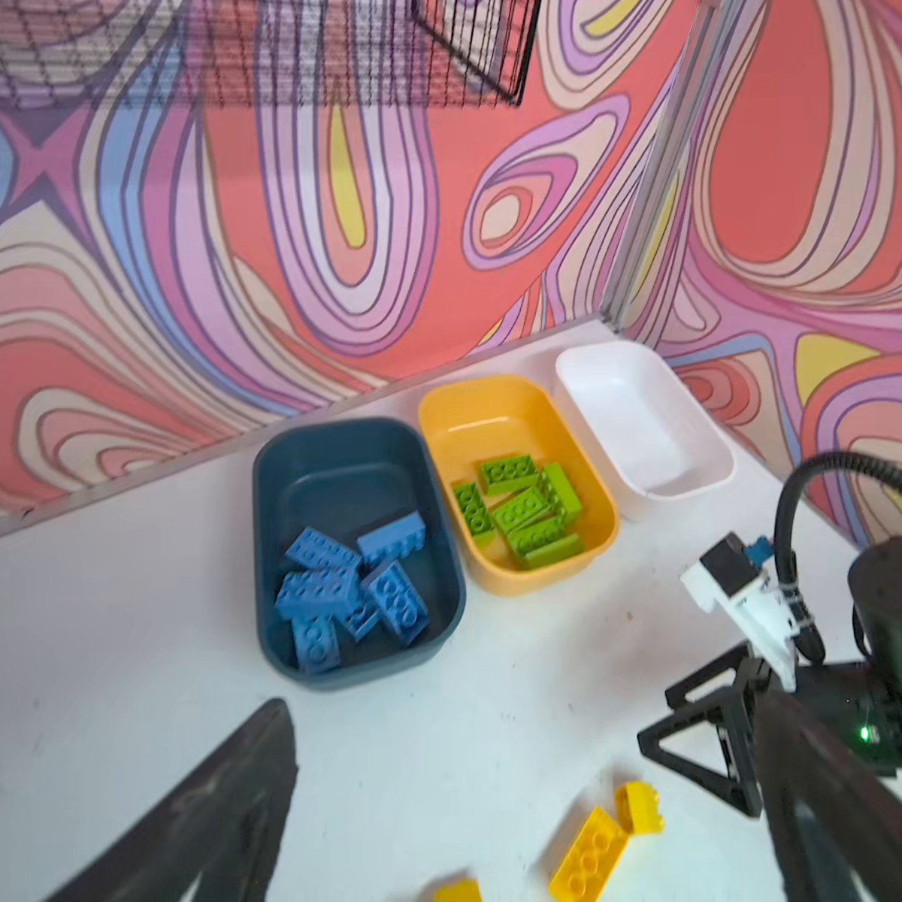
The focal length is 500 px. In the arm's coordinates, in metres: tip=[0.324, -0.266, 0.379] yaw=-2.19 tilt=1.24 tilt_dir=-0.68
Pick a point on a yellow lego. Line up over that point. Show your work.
Yellow lego: pixel (597, 850)
Where the gripper would land: below the picture
Gap right in the picture: about 0.128 m
Gap up in the picture: about 0.030 m
Picture right, in the arm's axes = (cos(yaw), sin(yaw)) = (cos(-2.19), sin(-2.19)) = (-0.580, -0.814)
Picture up, in the arm's axes = (-sin(yaw), cos(yaw)) = (0.814, -0.580)
Move = gap right * picture right + gap up * picture up = 0.128 * (-0.580, -0.814) + 0.030 * (0.814, -0.580) = (-0.050, -0.122) m
Goal = tip + move = (0.324, -0.266) + (-0.050, -0.122) = (0.274, -0.388) m
Length of the move = sqrt((-0.050)^2 + (-0.122)^2) = 0.132 m
Lined up already (within 0.02 m)? 0.132 >= 0.02, so no
